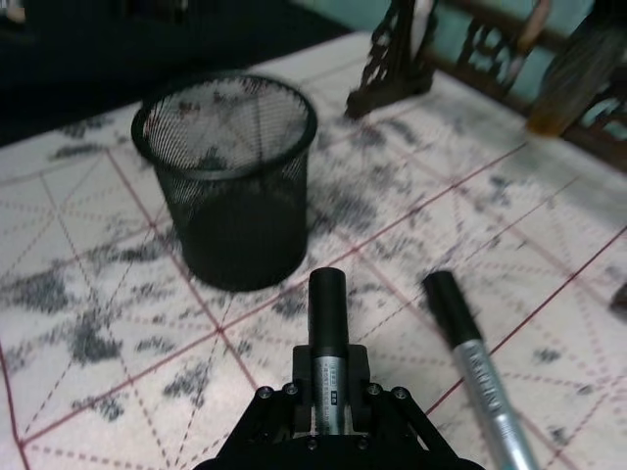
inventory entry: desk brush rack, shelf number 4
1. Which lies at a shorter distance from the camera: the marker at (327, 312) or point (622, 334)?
Closer: the marker at (327, 312)
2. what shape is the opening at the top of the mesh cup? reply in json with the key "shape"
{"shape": "round"}
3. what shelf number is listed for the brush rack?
shelf 4
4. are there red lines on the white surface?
yes, there are
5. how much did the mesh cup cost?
i can't tell its price from a photo.
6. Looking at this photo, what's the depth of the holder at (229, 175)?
The depth is 6.4 in.
